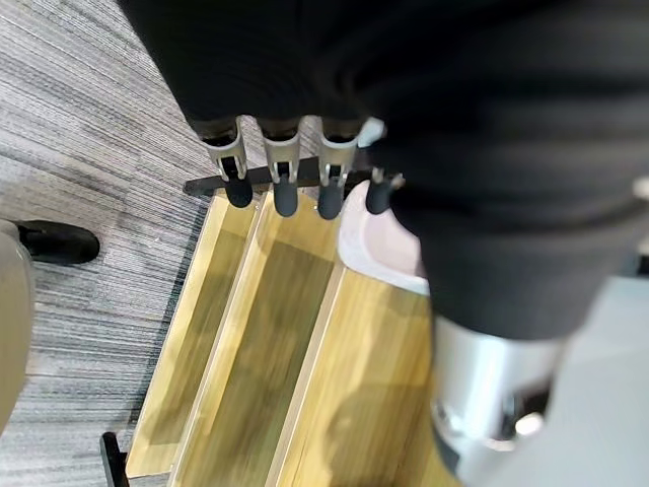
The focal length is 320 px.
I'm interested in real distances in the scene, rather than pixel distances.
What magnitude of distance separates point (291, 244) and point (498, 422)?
0.377 m

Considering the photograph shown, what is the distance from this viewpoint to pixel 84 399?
56.5 cm

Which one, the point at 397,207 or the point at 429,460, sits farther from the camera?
the point at 429,460

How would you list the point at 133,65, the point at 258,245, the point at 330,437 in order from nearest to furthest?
the point at 330,437
the point at 258,245
the point at 133,65

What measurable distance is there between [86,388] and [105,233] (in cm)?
28.1

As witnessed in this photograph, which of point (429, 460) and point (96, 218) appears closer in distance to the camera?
point (429, 460)

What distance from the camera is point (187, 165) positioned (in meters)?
0.604

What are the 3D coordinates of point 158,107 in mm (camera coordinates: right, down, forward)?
(-308, -277, 559)

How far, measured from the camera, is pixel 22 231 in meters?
0.447

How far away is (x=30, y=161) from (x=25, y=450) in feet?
1.569

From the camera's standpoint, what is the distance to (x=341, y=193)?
158 millimetres

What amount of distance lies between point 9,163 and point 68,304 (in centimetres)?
23.1

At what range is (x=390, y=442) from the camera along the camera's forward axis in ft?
1.262

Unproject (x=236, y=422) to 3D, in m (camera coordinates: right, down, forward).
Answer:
(-0.135, 0.227, 0.448)

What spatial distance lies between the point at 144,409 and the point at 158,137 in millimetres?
482

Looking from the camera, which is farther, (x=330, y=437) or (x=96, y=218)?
(x=96, y=218)

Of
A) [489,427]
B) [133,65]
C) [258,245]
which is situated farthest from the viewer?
[133,65]

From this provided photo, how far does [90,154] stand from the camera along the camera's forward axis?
51.3 cm

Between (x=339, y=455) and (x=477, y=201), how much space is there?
14.12 inches

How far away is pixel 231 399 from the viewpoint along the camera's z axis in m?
0.439

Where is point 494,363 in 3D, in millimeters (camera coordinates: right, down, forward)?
(41, 25, 80)

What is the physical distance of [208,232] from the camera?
0.564 metres

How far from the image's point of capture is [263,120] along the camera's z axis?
0.114 metres
